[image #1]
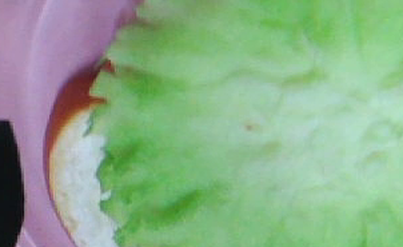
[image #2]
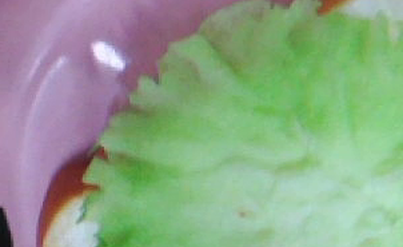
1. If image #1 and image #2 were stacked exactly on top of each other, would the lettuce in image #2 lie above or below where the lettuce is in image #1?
below
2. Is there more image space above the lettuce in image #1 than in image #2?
no
